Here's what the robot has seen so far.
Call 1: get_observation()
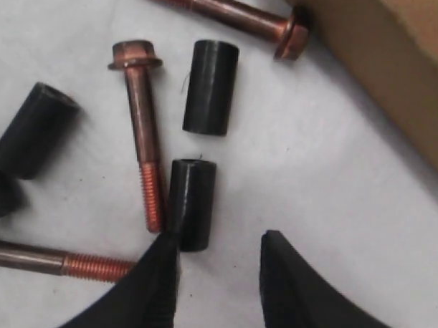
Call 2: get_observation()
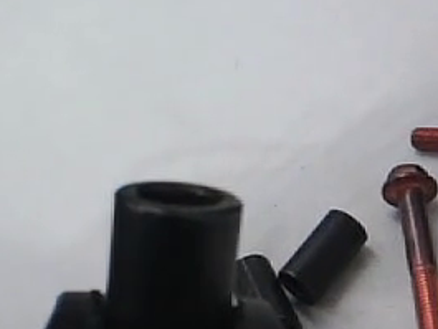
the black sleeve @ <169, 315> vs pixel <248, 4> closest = the black sleeve @ <169, 315>
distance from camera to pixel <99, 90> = 46.7 cm
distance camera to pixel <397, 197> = 32.3 cm
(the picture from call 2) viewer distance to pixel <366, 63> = 39.7 cm
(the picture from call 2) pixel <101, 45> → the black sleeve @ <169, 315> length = 40.6 cm
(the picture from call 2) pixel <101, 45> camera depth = 50.0 cm
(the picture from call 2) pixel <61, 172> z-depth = 42.4 cm
